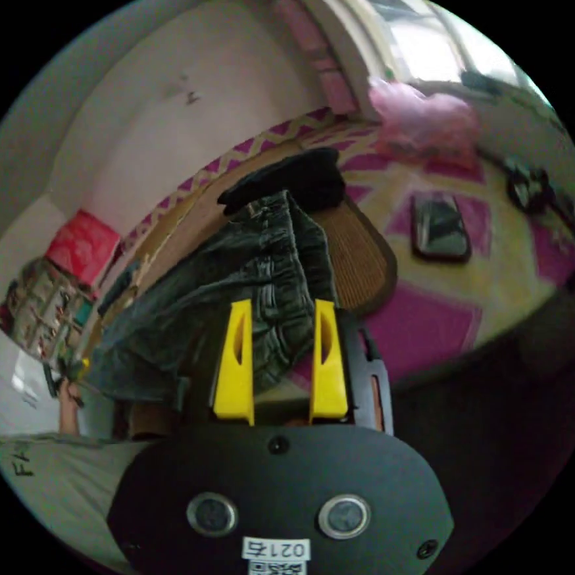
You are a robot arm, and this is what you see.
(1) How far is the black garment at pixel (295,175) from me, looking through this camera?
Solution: Approx. 20.0 in
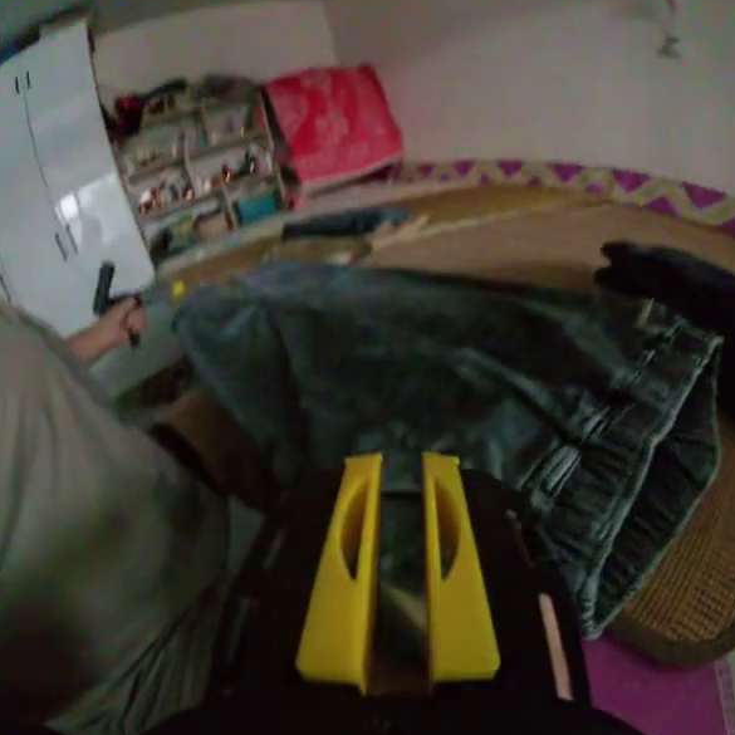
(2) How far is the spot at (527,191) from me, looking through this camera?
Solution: Approx. 86.3 in
